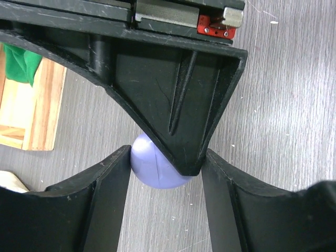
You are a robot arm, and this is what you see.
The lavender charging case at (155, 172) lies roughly 2.1 cm from the fingertips.
